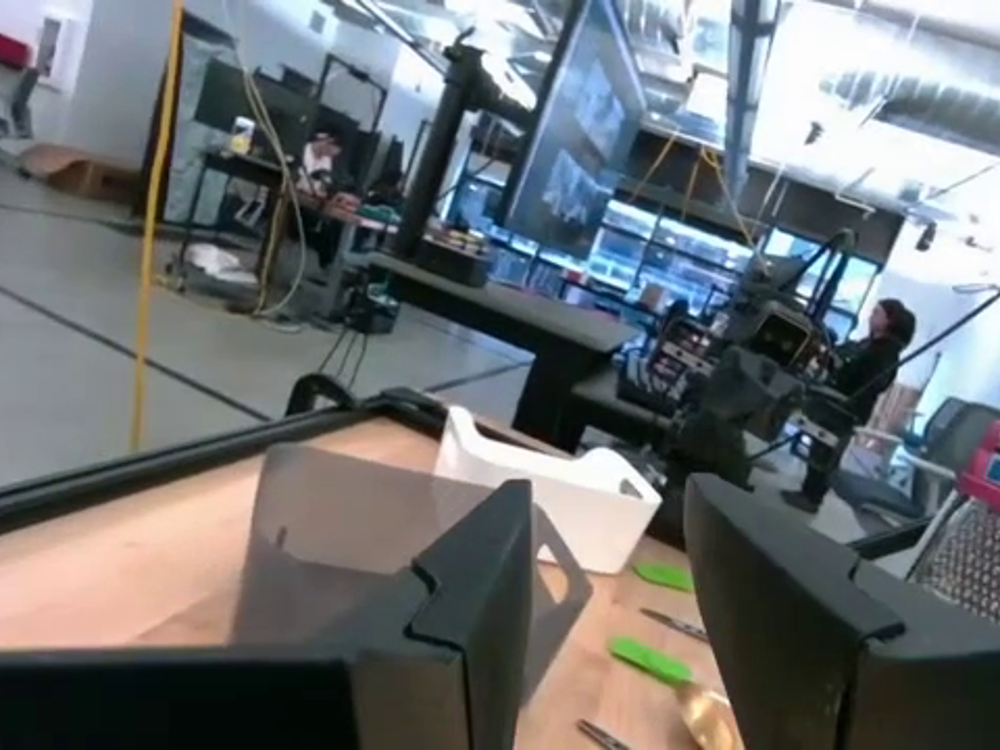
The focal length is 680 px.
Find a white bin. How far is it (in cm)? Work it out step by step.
Location: (598, 501)
Edges: (449, 414), (640, 537)
Size in the image = √((640 − 449)² + (537 − 414)²) = 227 px
Actual size ≈ 20.8 cm
Depth = focal length × actual size / size in the image = 680 × 20.8 / 227 = 62.3 cm
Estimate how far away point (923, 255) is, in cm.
454.3
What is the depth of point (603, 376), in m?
1.23
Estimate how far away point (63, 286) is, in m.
3.53
